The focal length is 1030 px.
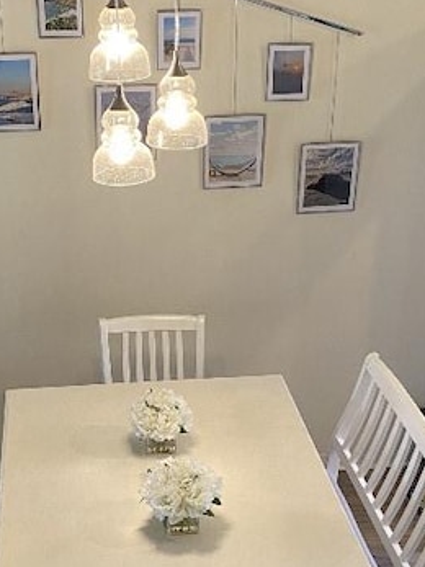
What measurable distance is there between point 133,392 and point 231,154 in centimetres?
107

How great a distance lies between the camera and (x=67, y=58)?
12.8 ft

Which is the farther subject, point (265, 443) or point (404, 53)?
point (404, 53)

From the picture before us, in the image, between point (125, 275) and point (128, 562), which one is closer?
point (128, 562)

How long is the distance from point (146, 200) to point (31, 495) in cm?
150

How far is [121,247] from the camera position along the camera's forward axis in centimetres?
417

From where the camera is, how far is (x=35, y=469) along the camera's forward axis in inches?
124

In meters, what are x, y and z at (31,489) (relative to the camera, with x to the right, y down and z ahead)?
(-0.54, 0.62, 3.03)

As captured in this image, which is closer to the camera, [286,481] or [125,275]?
[286,481]

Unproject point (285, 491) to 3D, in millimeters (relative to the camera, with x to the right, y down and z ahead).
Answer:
(216, 619, 3052)

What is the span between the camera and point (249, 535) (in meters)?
2.84

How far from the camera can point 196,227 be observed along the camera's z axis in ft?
13.8

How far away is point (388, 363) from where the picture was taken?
14.9 ft

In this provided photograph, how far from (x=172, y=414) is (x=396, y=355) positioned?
63.2 inches

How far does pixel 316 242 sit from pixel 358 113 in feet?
1.75

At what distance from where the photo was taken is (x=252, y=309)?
434cm

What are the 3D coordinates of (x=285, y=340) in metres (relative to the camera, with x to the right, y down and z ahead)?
(0.31, 0.25, 4.41)

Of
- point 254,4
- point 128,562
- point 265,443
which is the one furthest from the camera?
point 254,4

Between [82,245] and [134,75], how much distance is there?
63.1 inches

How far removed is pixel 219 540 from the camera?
282cm

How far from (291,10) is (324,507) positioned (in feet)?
6.25

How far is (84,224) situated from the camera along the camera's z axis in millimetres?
4115

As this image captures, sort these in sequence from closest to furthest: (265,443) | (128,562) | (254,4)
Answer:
(128,562) < (265,443) < (254,4)
